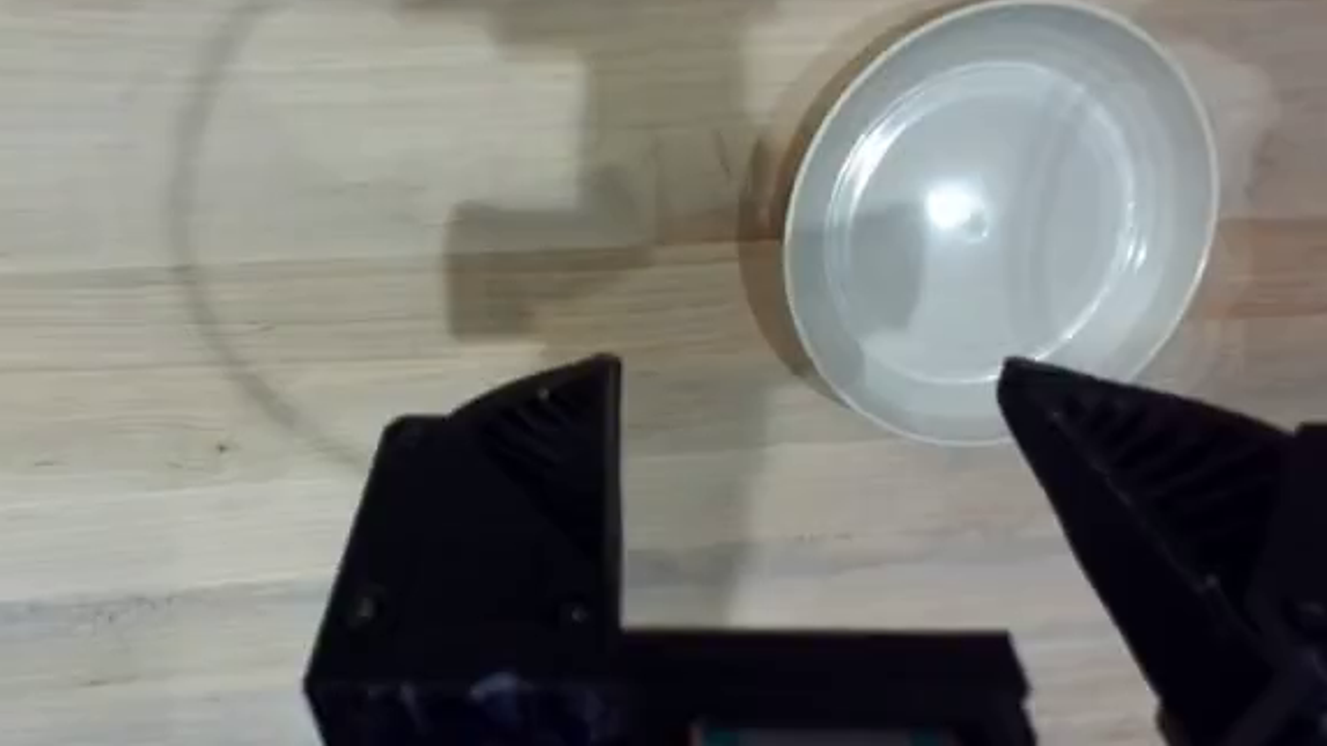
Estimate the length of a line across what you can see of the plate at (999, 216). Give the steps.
Real span ≈ 18.8 cm
Edges: (789, 309), (1209, 120)
Span in pixels = √((1209 − 789)² + (309 − 120)²) = 461 px
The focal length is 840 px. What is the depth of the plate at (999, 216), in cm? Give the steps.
Distance = focal length × real span / span in pixels = 840 × 18.8 / 461 = 34.3 cm
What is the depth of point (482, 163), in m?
0.321
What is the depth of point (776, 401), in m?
0.361
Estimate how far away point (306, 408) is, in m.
0.339
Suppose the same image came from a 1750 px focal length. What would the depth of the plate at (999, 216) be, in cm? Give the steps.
Distance = focal length × real span / span in pixels = 1750 × 18.8 / 461 = 71.4 cm
